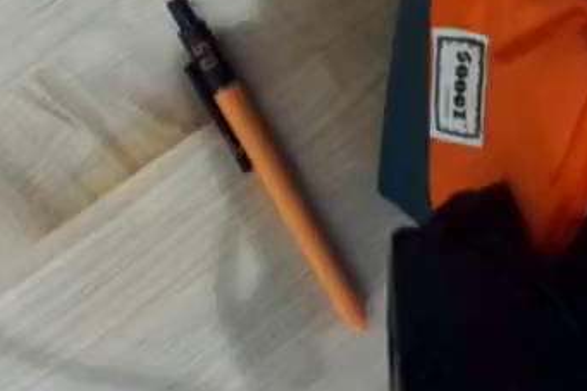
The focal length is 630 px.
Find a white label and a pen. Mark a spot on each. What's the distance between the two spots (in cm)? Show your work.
White label: at (458, 93), depth: about 20.0 cm
Pen: at (217, 76), depth: about 21.3 cm
Offset across the image: about 8.1 cm
Depth offset = 21.3 - 20.0 = 1.3 cm
Straight-line distance = sqrt(offset across the image^2 + depth offset^2) = sqrt(8.1^2 + 1.3^2) = 8.2 cm
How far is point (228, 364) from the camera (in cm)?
25.0
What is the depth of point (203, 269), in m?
0.24
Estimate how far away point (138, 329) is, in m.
0.24
